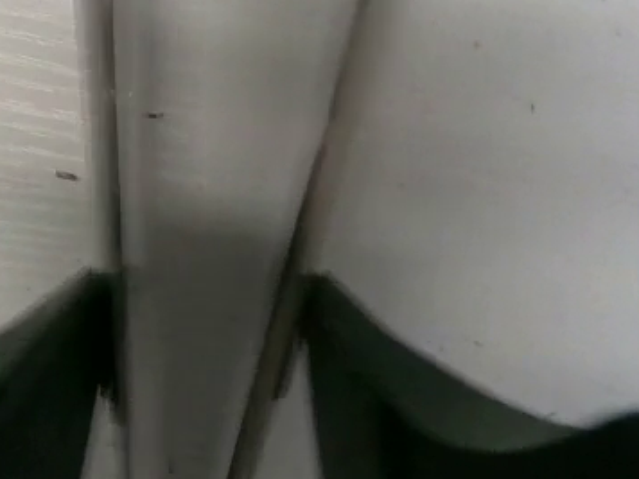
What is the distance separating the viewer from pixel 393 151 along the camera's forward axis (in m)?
0.142

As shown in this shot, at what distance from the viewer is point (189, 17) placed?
127mm

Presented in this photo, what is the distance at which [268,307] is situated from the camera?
152 mm

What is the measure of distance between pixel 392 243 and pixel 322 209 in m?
0.017

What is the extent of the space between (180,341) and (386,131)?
6.3 cm

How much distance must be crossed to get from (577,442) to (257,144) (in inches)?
4.10

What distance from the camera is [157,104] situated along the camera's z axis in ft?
0.436

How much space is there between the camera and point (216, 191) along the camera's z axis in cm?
14.1

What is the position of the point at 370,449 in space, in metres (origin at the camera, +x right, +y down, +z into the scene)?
(0.006, 0.023, 0.081)

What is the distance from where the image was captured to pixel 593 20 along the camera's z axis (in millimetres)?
137

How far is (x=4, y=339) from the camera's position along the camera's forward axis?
0.327ft

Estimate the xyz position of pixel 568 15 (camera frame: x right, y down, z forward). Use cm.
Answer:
(4.6, -4.2, 13.6)

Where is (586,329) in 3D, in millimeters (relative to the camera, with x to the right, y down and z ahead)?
(58, 19, 162)

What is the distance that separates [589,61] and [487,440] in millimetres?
96

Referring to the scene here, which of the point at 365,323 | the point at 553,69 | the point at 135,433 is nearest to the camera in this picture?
the point at 365,323

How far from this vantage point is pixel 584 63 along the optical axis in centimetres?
14.0

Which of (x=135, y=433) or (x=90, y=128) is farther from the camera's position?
(x=135, y=433)

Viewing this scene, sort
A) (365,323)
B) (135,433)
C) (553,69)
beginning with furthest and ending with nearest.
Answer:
(135,433), (553,69), (365,323)

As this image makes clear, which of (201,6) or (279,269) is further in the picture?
(279,269)

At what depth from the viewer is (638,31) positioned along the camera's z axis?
0.139 metres

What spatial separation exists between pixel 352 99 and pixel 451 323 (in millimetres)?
55

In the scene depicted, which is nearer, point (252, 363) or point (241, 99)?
point (241, 99)

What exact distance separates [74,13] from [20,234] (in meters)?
0.047
